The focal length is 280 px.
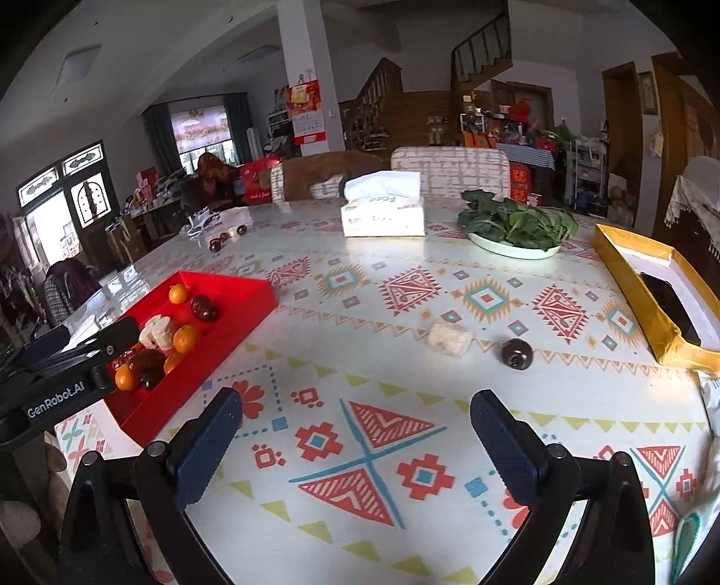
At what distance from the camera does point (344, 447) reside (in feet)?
0.571

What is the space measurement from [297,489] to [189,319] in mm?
285

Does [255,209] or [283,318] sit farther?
[255,209]

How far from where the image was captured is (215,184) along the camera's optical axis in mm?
3081

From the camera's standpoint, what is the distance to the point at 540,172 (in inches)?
91.24

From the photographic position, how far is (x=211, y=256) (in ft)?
1.743

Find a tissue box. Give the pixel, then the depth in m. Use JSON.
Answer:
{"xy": [381, 211], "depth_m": 0.427}

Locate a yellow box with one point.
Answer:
(647, 287)

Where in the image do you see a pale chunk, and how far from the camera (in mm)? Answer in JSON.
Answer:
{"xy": [448, 338], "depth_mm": 212}

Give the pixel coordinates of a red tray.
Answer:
[251, 292]

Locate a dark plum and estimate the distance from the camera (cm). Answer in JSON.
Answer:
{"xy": [517, 354], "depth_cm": 19.1}

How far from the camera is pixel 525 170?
162.5cm

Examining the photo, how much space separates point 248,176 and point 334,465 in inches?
119.34

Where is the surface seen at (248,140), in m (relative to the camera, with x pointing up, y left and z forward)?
(4.282, 2.708, 5.618)

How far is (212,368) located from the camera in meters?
0.249

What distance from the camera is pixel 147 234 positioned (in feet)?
10.911

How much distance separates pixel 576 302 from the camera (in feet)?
0.821

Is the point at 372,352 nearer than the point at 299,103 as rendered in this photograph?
Yes

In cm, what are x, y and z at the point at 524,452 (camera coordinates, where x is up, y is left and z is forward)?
(-4.1, -4.8, 6.1)

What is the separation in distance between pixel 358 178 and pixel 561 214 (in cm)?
34.7

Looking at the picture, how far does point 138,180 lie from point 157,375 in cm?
467.6

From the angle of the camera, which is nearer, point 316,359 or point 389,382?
point 389,382
